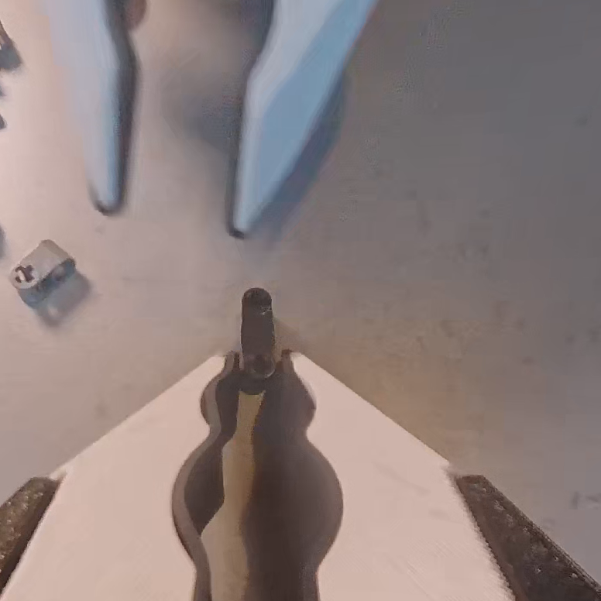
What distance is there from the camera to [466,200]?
0.18 m

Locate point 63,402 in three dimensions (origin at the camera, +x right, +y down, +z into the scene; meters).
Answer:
(-0.058, 0.026, 0.147)

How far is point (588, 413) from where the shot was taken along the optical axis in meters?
0.16

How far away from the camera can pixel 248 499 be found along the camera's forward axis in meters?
0.14

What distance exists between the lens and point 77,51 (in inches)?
4.83

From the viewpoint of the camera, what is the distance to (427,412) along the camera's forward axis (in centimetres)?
15.5

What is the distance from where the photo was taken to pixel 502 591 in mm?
73

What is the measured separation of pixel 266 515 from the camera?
140mm

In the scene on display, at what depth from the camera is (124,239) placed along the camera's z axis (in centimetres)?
16.7

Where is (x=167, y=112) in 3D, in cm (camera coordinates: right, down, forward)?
(-3.7, -4.8, 18.5)

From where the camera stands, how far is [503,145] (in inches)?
7.53
